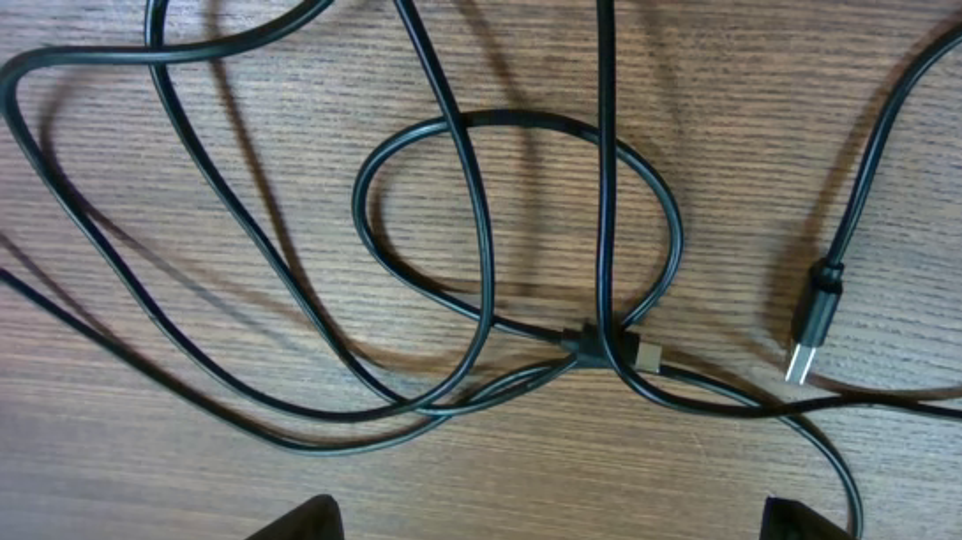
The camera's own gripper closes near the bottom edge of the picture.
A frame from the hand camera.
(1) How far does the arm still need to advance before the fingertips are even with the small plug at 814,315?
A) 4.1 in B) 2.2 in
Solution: B)
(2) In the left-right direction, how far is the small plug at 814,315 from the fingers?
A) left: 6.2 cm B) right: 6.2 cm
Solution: B)
